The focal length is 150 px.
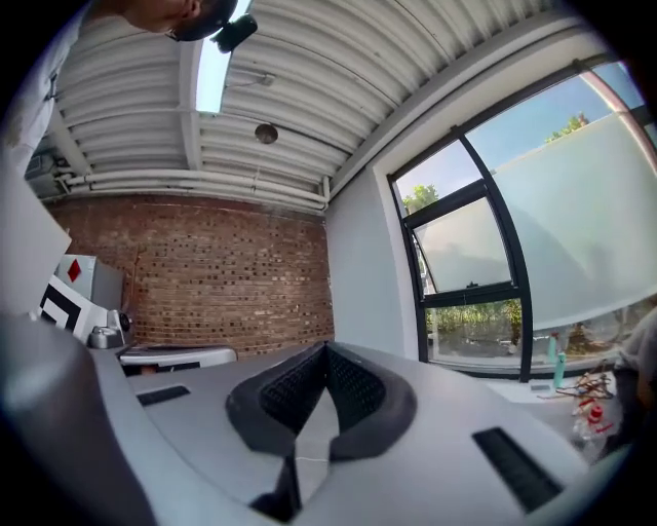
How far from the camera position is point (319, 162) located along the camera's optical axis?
1.829 meters

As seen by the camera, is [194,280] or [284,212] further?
[284,212]

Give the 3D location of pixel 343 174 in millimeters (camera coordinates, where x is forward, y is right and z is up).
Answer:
(1872, 218, 1186)

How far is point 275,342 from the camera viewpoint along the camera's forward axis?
1.684m

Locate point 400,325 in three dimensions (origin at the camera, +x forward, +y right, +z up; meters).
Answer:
(1.197, 0.628, -0.517)

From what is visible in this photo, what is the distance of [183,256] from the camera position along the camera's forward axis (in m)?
1.398

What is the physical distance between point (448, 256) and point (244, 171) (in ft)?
8.625

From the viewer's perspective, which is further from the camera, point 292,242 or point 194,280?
point 292,242

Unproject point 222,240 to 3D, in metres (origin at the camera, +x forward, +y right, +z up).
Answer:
(1.666, -1.264, 0.283)

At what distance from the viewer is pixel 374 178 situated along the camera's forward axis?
1554mm

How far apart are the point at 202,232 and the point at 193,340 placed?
4.059 ft

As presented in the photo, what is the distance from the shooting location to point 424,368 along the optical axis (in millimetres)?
64

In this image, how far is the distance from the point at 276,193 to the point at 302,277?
115.9 centimetres

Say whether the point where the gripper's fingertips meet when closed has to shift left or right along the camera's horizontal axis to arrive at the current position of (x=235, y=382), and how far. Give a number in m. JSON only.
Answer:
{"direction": "left", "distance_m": 0.032}

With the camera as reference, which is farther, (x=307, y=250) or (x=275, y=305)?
(x=307, y=250)

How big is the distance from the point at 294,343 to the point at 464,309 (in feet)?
6.054

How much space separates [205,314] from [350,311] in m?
1.652

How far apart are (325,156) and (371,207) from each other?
88.7 centimetres

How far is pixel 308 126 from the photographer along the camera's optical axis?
4.295ft

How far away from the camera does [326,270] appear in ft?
7.476

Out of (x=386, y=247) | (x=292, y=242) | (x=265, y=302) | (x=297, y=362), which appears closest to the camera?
(x=297, y=362)

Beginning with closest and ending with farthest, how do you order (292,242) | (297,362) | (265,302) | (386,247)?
(297,362)
(386,247)
(265,302)
(292,242)

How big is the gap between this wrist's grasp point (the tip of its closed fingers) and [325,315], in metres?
2.087

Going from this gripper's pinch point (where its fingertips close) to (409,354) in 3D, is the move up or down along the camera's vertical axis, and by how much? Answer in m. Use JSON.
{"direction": "down", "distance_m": 0.740}

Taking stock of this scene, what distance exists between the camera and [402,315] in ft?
3.964

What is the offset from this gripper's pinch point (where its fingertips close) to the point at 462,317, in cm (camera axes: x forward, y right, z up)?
(95.1, 118.6, -41.4)

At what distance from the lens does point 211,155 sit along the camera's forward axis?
139.5 centimetres
